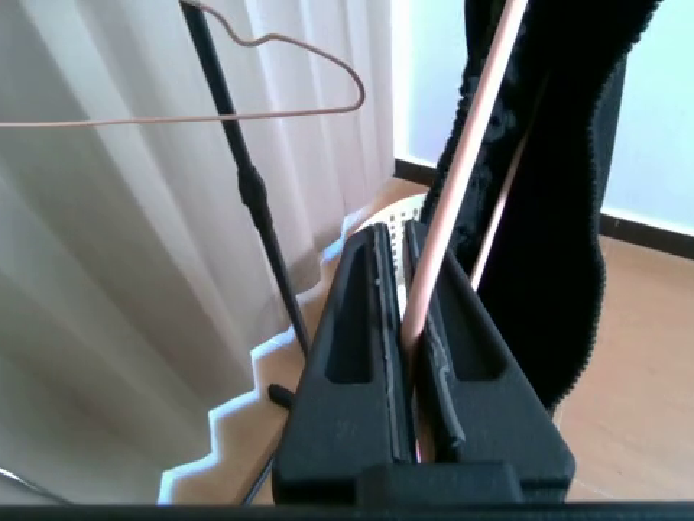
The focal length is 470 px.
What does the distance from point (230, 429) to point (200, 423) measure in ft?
0.314

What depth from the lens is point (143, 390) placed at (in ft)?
3.088

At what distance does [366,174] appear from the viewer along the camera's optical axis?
1.636 metres

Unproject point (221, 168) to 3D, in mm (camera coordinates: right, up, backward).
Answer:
(-243, 178, -911)

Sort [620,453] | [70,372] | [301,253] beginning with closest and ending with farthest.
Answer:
[70,372]
[620,453]
[301,253]

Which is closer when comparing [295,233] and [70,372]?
[70,372]

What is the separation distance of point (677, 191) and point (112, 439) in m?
1.570

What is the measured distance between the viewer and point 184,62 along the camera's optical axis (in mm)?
740

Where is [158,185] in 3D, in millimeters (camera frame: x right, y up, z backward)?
(-316, 125, -788)

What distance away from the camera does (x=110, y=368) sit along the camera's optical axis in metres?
0.844

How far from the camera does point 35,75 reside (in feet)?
1.837

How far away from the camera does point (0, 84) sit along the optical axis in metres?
0.532

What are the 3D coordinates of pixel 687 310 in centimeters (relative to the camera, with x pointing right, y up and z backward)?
(94.4, -13.9, -126.7)

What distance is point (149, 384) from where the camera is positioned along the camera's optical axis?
952 mm

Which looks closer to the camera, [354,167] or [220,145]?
[220,145]

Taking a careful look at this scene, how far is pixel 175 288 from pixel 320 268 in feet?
2.137

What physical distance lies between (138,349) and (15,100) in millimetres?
490

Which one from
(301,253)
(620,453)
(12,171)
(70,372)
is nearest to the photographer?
(12,171)

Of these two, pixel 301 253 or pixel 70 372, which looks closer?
pixel 70 372

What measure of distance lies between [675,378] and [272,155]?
113.2 centimetres

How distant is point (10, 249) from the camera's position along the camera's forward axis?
2.001ft

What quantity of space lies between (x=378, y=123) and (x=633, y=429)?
1148 millimetres

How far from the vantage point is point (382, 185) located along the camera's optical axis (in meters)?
1.804
